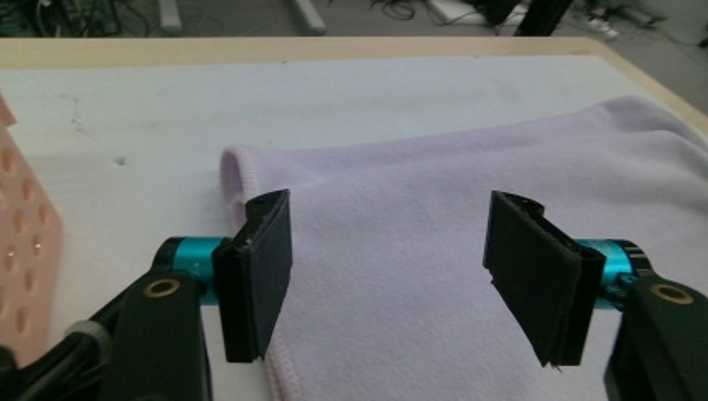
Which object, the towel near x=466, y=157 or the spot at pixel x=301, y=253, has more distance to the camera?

The towel near x=466, y=157

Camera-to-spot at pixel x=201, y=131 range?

8.9 in

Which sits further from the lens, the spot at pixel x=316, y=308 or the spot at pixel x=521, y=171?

The spot at pixel x=521, y=171

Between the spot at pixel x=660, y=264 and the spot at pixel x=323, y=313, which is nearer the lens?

The spot at pixel x=323, y=313

